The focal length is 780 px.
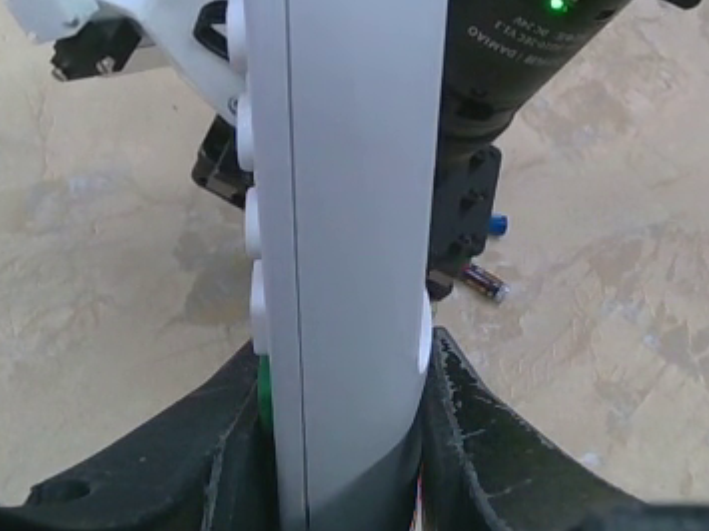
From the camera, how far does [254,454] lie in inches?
3.77

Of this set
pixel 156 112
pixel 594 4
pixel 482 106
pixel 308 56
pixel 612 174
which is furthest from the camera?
pixel 612 174

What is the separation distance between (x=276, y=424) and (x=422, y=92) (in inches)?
1.76

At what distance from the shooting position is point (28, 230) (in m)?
0.33

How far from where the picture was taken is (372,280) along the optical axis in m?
0.09

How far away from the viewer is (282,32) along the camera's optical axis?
68 mm

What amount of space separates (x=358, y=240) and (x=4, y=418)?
0.836 ft

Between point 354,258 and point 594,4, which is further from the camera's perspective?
point 594,4

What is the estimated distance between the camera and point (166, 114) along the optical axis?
1.236 feet

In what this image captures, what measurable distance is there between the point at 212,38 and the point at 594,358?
9.36 inches

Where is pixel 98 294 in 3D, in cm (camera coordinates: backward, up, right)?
(-32.6, -1.1, -10.4)

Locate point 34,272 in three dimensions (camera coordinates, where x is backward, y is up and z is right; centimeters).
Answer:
(-32.3, -0.2, -12.9)

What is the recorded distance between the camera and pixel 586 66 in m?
0.48

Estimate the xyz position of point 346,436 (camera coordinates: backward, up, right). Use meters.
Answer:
(-0.098, -0.021, -0.001)

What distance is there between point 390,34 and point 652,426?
0.34 metres

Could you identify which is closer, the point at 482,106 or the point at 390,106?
the point at 390,106

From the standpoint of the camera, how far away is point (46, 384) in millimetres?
304

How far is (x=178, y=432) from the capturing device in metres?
0.09

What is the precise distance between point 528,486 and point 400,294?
25mm

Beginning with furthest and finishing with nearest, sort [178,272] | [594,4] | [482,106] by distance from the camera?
[178,272], [482,106], [594,4]

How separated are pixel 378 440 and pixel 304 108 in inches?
1.82

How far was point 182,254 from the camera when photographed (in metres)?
0.34

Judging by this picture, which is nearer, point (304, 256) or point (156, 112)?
point (304, 256)
